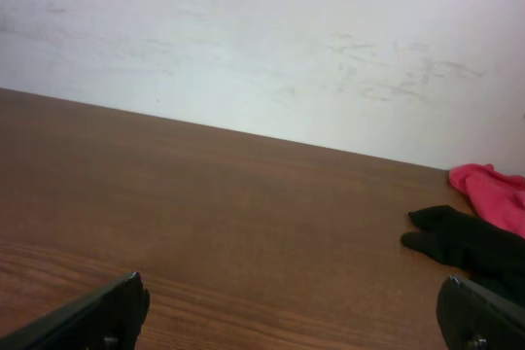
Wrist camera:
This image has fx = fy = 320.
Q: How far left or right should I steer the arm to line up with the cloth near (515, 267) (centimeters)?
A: 24.3cm right
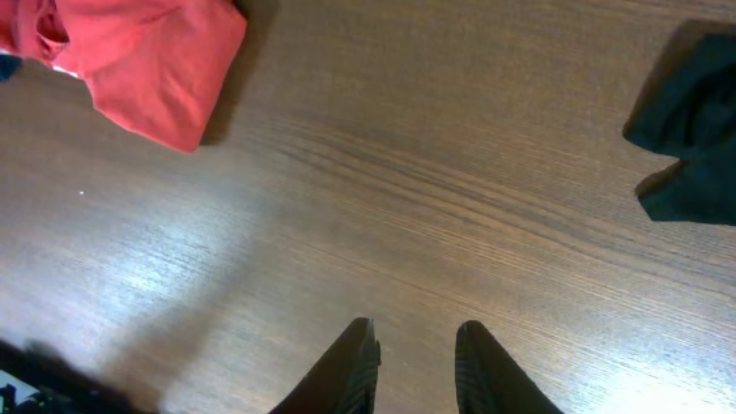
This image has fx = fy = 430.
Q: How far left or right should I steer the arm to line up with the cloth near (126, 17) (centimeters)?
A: 24.7cm left
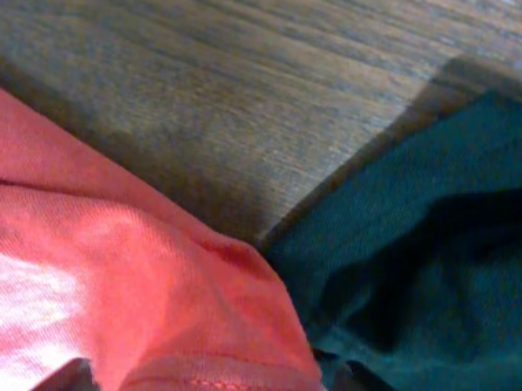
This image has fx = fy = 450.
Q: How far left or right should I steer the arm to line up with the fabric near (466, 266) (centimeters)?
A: 6.7cm right
